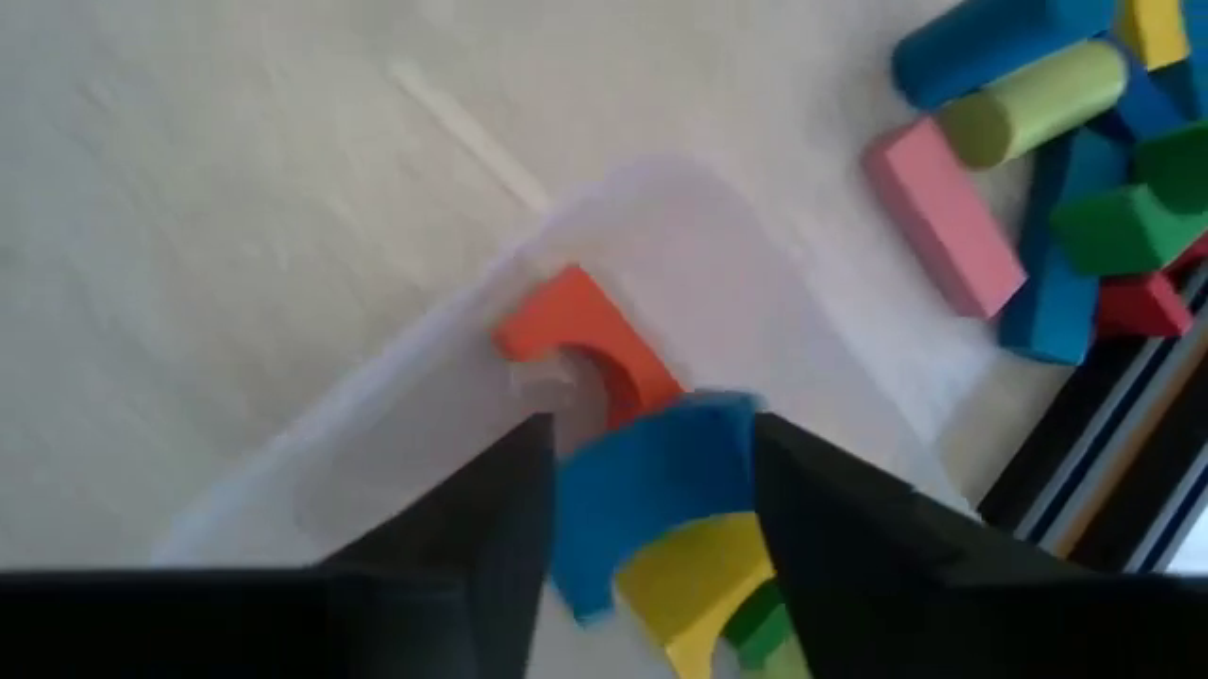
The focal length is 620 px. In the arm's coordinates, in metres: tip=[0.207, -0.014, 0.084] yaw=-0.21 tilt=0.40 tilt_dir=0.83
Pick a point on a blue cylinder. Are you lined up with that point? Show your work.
Blue cylinder: at (991, 36)
Where the gripper would land: (629, 425)
Error right in the image ≈ 0.130 m
Error up in the image ≈ 0.116 m
Image right, in the arm's axes = (cos(yaw), sin(yaw)) = (cos(-0.21), sin(-0.21)) = (0.978, -0.208)
Image up, in the arm's axes = (-sin(yaw), cos(yaw)) = (0.208, 0.978)
Move = error right * image right + error up * image up = 0.130 * (0.978, -0.208) + 0.116 * (0.208, 0.978) = (0.151, 0.086) m
New position = tip + move = (0.207, -0.014) + (0.151, 0.086) = (0.358, 0.072) m
Length of the move = sqrt(0.151^2 + 0.086^2) = 0.174 m
Lined up (within 0.02 m)? 0.174 >= 0.02, so no
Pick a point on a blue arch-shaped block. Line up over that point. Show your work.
Blue arch-shaped block: at (661, 478)
Where the gripper would land: (629, 425)
Error right in the image ≈ 0.006 m
Error up in the image ≈ -0.011 m
Image right, in the arm's axes = (cos(yaw), sin(yaw)) = (cos(-0.21), sin(-0.21)) = (0.978, -0.208)
Image up, in the arm's axes = (-sin(yaw), cos(yaw)) = (0.208, 0.978)
Move = error right * image right + error up * image up = 0.006 * (0.978, -0.208) + (-0.011) * (0.208, 0.978) = (0.004, -0.012) m
New position = tip + move = (0.207, -0.014) + (0.004, -0.012) = (0.211, -0.026) m
Length of the move = sqrt(0.004^2 + (-0.012)^2) = 0.013 m
Lined up before the move (within 0.02 m)? 0.013 < 0.02, so yes
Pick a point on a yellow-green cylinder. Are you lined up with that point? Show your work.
Yellow-green cylinder: at (1039, 102)
Where the gripper would land: (629, 425)
Error right in the image ≈ 0.163 m
Error up in the image ≈ 0.102 m
Image right, in the arm's axes = (cos(yaw), sin(yaw)) = (cos(-0.21), sin(-0.21)) = (0.978, -0.208)
Image up, in the arm's axes = (-sin(yaw), cos(yaw)) = (0.208, 0.978)
Move = error right * image right + error up * image up = 0.163 * (0.978, -0.208) + 0.102 * (0.208, 0.978) = (0.181, 0.066) m
New position = tip + move = (0.207, -0.014) + (0.181, 0.066) = (0.388, 0.052) m
Length of the move = sqrt(0.181^2 + 0.066^2) = 0.193 m
Lined up (within 0.02 m)? 0.193 >= 0.02, so no
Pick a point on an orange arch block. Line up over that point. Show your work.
Orange arch block: at (569, 317)
Where the gripper would land: (629, 425)
Error right in the image ≈ -0.006 m
Error up in the image ≈ 0.024 m
Image right, in the arm's axes = (cos(yaw), sin(yaw)) = (cos(-0.21), sin(-0.21)) = (0.978, -0.208)
Image up, in the arm's axes = (-sin(yaw), cos(yaw)) = (0.208, 0.978)
Move = error right * image right + error up * image up = -0.006 * (0.978, -0.208) + 0.024 * (0.208, 0.978) = (-0.001, 0.025) m
New position = tip + move = (0.207, -0.014) + (-0.001, 0.025) = (0.206, 0.011) m
Length of the move = sqrt((-0.001)^2 + 0.025^2) = 0.025 m
Lined up before the move (within 0.02 m)? 0.025 >= 0.02, so no
